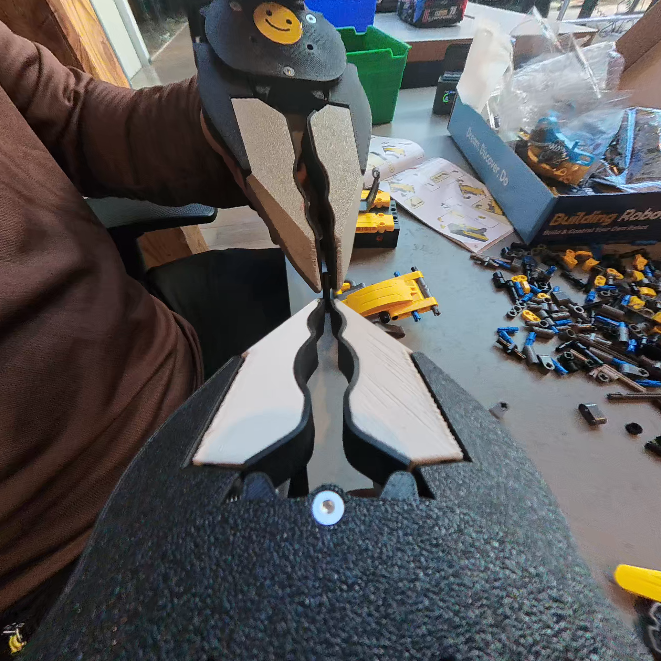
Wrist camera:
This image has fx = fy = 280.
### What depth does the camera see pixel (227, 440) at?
Roughly 2.7 in from the viewpoint.

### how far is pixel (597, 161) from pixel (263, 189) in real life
The distance is about 16.7 in.

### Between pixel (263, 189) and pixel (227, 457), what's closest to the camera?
Should be pixel (227, 457).

